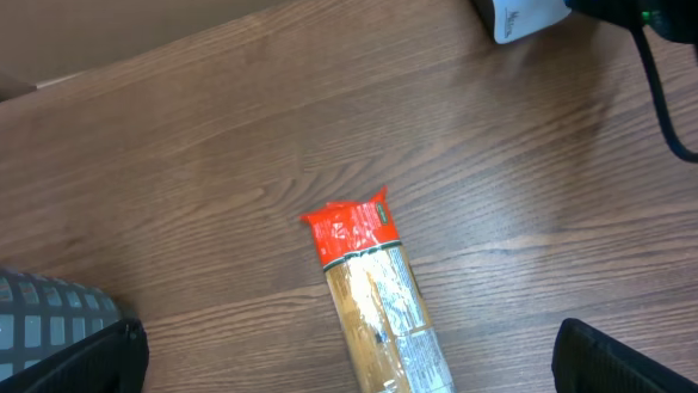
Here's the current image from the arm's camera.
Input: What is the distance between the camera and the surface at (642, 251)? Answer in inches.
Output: 13.8 in
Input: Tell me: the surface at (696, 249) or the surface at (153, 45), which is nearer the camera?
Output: the surface at (696, 249)
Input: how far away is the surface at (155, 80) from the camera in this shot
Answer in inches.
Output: 21.2 in
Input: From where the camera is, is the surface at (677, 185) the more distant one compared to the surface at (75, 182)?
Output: no
